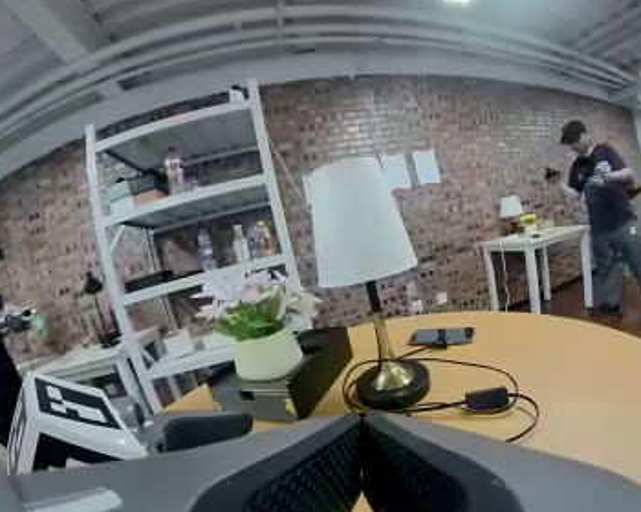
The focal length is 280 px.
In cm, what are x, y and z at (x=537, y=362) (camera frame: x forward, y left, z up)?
(35.8, -36.3, -17.9)

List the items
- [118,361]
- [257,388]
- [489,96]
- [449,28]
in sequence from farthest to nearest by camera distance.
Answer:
[489,96], [449,28], [118,361], [257,388]

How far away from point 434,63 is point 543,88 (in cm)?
147.0

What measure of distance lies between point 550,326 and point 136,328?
93.67 inches

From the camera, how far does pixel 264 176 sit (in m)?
1.382

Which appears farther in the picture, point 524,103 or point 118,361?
point 524,103

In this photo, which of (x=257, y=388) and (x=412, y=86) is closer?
(x=257, y=388)

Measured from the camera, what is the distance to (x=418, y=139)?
6.950 feet

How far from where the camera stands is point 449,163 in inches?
84.62

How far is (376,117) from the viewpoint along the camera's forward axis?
6.825 ft

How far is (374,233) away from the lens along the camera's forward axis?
362 mm

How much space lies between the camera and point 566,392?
26.4 cm

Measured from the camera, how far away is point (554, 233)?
5.816ft

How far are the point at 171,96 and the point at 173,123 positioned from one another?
0.887 meters

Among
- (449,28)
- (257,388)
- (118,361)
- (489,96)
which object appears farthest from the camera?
(489,96)

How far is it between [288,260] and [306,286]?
0.679 m

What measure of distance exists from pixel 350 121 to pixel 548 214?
7.282 ft

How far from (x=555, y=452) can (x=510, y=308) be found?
253.1 cm

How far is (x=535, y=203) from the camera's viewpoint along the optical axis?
7.456 feet

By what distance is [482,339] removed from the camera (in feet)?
1.683

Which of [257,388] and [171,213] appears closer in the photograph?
[257,388]

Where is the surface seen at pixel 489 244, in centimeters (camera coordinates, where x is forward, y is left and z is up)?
(206.2, -141.8, 12.1)

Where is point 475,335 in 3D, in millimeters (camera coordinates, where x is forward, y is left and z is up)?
(536, -341, -176)
